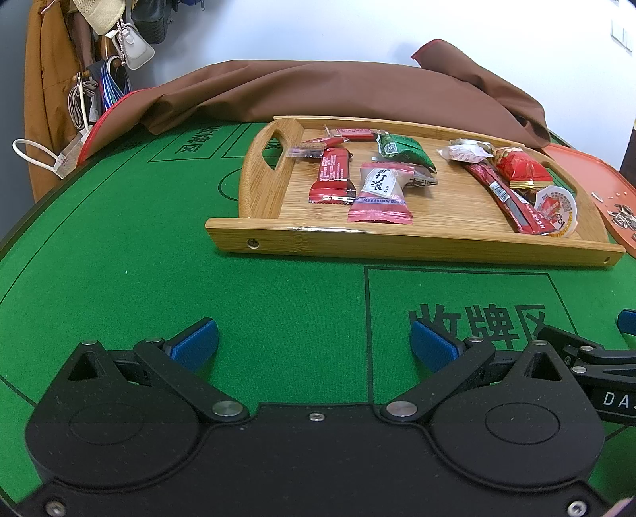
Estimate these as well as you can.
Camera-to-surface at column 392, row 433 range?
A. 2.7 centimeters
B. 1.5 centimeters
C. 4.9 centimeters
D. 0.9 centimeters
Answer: C
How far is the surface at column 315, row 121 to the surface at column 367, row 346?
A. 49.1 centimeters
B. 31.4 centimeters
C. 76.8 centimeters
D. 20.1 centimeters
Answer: B
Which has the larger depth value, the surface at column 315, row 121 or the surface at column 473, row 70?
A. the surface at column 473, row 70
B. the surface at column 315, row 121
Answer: A
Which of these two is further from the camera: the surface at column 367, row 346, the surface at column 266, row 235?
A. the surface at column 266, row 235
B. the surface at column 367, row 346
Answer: A
